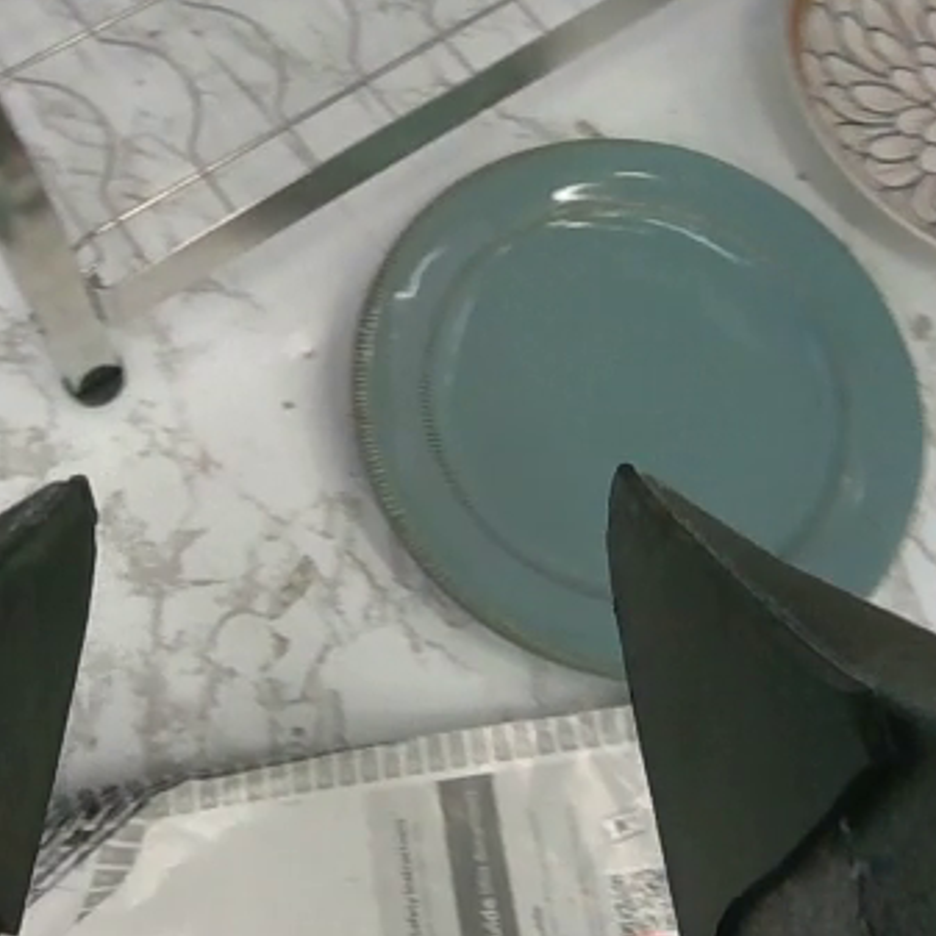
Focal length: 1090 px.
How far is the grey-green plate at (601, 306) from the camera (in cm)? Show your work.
Real size ≈ 21.9 cm
Opposite edges: (373, 481), (887, 309)
Size in the image = √((887 − 373)² + (481 − 309)²) = 542 px
Depth = focal length × real size / size in the image = 1090 × 21.9 / 542 = 44.0 cm
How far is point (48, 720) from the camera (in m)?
0.12
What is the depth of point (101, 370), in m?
0.42
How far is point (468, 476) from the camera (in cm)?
41.8
